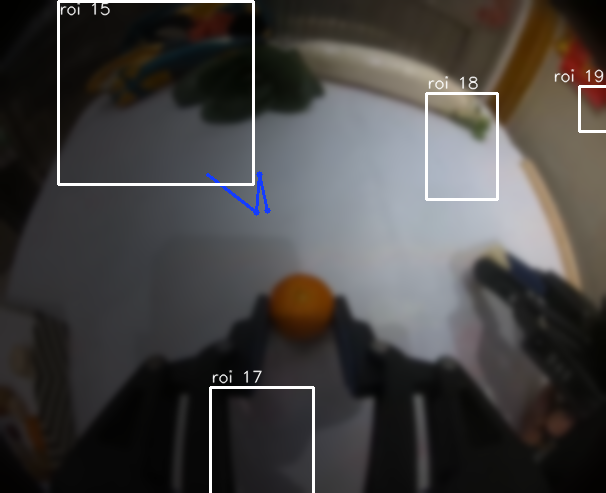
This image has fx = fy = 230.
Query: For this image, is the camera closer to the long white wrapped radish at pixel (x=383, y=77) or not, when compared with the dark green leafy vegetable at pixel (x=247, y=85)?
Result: nope
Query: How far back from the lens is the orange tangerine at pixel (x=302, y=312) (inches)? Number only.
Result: 4.1
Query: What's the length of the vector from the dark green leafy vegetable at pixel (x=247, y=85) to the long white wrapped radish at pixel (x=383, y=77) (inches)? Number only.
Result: 7.3
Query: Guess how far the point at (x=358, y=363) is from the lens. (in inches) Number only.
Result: 2.9
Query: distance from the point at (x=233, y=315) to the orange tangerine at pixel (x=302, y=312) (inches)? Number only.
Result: 1.8
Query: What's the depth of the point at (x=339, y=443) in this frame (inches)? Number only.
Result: 3.8
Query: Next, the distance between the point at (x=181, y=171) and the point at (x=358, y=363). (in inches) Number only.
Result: 7.3
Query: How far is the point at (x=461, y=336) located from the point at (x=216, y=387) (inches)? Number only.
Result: 6.3
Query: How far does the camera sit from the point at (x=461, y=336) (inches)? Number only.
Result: 5.1
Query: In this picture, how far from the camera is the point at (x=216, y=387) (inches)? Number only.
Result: 2.3
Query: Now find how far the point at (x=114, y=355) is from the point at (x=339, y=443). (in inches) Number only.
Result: 5.8
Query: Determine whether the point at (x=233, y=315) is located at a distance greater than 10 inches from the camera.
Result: nope
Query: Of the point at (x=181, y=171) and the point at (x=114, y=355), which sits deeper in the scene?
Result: point at (x=181, y=171)
